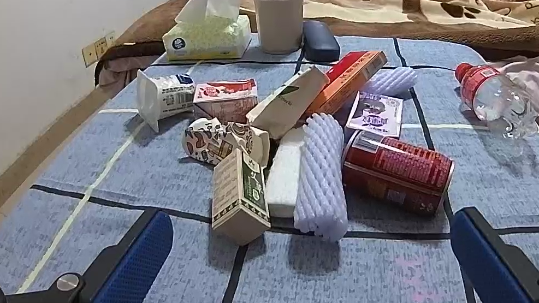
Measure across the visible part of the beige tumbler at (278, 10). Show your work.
Actual size ≈ 7.4 cm
Endpoints: (255, 10), (302, 10)
Apparent size = 302 - 255 = 47 px
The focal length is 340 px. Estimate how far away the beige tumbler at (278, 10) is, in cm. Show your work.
Distance = focal length × actual size / apparent size = 340 × 7.4 / 47 = 53.5 cm
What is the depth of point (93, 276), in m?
0.07
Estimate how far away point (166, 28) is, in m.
0.75
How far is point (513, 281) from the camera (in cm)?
6.5
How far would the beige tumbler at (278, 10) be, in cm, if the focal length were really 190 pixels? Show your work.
Distance = focal length × actual size / apparent size = 190 × 7.4 / 47 = 29.9 cm
